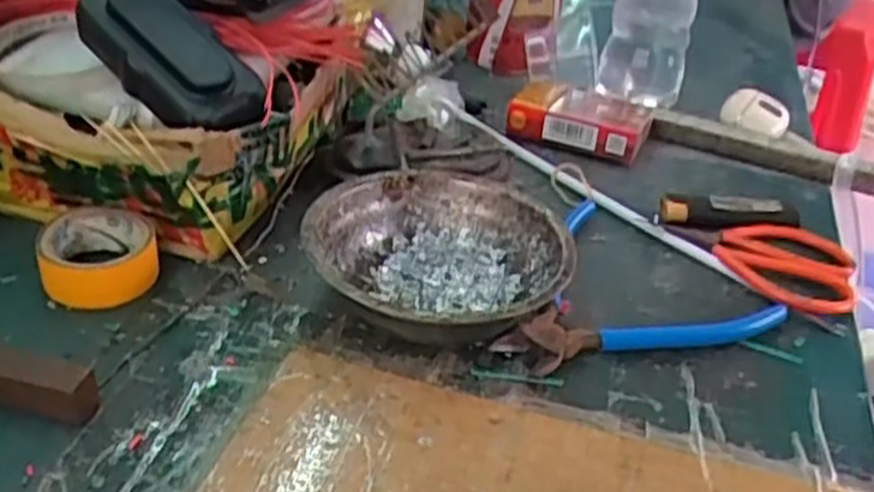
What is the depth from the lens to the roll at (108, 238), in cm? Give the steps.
Edge pixels: (35, 257), (159, 257)
True span across the line of sight ≈ 6.0 cm
Span in pixels = 159 − 35 = 124 px
Focal length ≈ 860 px
Depth = focal length × true span ÷ span in pixels = 860 × 6.0 ÷ 124 = 41.6 cm
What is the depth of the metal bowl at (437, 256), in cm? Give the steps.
Edge pixels: (301, 246), (575, 246)
True span across the line of sight ≈ 13.3 cm
Span in pixels = 575 − 301 = 274 px
Depth = focal length × true span ÷ span in pixels = 860 × 13.3 ÷ 274 = 41.7 cm
